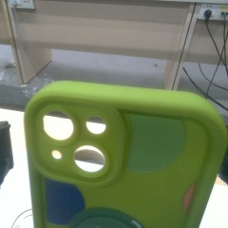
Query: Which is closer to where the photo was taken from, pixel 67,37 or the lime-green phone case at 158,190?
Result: the lime-green phone case at 158,190
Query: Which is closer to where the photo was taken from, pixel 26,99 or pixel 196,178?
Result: pixel 196,178
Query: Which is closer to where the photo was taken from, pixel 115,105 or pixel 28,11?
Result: pixel 115,105
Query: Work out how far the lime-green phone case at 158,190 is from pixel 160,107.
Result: 3.6 centimetres
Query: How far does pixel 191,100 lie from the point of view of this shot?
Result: 7.5 centimetres
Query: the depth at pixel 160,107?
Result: 7.4 centimetres
